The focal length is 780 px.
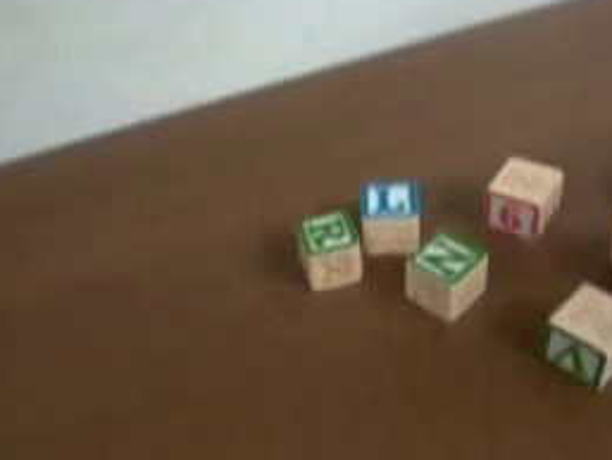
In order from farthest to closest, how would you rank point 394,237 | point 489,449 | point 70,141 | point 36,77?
1. point 70,141
2. point 36,77
3. point 394,237
4. point 489,449

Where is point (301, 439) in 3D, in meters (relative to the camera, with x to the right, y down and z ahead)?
(-0.004, 0.105, 0.396)

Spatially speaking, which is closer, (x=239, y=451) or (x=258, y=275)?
(x=239, y=451)

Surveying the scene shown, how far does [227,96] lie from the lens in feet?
1.991

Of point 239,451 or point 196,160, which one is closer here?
point 239,451

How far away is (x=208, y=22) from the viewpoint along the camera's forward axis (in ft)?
1.833

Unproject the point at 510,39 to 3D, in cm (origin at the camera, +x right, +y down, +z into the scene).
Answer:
(14.5, -14.0, 61.5)

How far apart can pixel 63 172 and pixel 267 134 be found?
0.156 m

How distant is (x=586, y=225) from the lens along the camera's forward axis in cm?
48.1

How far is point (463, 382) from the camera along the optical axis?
1.355 feet

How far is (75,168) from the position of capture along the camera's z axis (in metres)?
0.567

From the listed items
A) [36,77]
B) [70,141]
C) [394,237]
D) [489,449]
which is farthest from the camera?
[70,141]

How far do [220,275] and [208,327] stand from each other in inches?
1.57

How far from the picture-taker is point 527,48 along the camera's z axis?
1.984 ft

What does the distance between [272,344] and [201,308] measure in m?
0.052

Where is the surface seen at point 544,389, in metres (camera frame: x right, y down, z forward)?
(0.112, 0.078, 0.408)

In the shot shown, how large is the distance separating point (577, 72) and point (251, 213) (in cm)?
24.5

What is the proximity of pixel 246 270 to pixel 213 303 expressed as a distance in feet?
0.103

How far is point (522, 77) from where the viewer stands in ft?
1.907

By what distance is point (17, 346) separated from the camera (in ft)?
1.484

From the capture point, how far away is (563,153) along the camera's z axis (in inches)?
20.65

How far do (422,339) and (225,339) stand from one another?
0.107 m

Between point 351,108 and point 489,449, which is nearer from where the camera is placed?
point 489,449
